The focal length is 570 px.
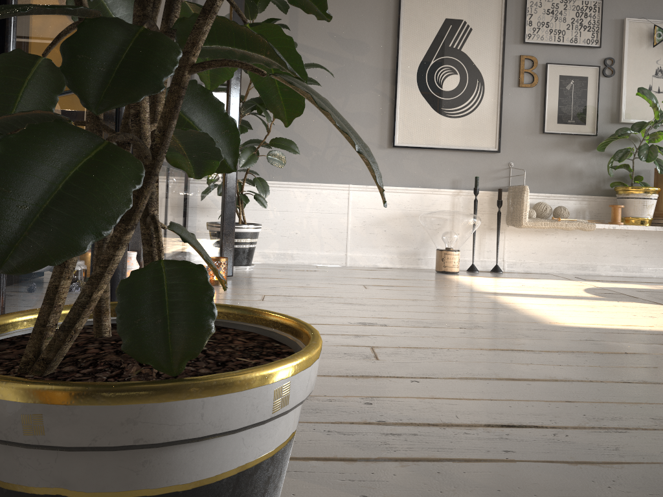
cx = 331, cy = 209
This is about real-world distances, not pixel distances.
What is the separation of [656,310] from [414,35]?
250 centimetres

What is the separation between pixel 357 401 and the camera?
126 cm

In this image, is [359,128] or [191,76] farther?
[359,128]

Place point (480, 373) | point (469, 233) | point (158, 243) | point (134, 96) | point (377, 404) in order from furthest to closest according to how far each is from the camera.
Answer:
point (469, 233)
point (480, 373)
point (377, 404)
point (158, 243)
point (134, 96)

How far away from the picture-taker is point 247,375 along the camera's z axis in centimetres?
45

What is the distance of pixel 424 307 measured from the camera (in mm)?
2532

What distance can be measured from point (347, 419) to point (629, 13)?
4.34 metres

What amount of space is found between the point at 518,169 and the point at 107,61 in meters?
4.00

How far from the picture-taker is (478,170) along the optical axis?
4.29m

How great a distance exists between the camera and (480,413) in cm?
122

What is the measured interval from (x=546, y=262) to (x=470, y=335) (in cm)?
259

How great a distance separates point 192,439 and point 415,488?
58cm

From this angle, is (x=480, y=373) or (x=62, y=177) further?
(x=480, y=373)

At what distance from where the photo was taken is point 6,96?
0.70 m

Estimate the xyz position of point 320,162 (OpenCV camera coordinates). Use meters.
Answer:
(-0.08, -0.34, 4.21)

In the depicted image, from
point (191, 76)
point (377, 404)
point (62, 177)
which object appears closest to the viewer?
point (62, 177)

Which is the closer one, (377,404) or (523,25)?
(377,404)

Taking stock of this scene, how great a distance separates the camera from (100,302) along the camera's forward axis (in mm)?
620

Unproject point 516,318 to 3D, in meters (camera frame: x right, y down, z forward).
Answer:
(0.76, 0.45, 2.36)

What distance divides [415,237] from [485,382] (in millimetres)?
2823

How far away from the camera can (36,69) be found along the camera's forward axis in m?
0.70

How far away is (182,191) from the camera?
298 centimetres

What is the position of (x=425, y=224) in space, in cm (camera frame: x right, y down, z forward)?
(65, 10, 393)
